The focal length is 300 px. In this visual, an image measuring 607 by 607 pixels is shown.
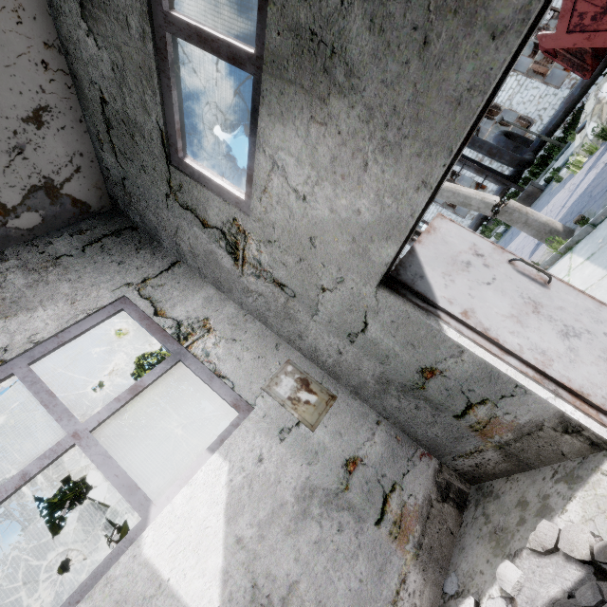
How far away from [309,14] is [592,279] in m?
5.15

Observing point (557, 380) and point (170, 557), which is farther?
point (170, 557)

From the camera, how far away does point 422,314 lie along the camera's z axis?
2.77 m

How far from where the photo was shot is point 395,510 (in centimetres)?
334

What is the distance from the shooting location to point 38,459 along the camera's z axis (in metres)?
3.01

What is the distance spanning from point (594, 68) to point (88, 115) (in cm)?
1228

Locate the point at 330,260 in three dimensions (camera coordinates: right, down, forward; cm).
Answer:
(27, -43, 300)

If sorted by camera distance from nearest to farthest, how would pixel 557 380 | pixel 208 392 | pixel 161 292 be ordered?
pixel 557 380
pixel 161 292
pixel 208 392

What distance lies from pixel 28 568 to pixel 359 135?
12271mm

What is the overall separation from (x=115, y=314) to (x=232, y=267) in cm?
177

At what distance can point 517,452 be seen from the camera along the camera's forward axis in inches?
116

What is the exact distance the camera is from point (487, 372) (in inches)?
104

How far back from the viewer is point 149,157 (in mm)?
3867

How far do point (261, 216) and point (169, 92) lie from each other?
154 cm

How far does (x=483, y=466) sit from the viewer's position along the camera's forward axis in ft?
11.0

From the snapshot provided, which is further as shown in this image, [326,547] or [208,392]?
[208,392]

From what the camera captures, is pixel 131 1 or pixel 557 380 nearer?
pixel 557 380

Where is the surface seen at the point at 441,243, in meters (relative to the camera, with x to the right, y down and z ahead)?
(1.46, -0.64, 3.21)

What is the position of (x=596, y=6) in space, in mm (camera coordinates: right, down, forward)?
(6824, -6934, 7078)

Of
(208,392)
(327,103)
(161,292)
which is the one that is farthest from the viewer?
(208,392)

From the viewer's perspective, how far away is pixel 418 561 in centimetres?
310

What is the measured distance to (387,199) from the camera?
2.31 metres

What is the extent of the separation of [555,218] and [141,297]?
10.3 metres
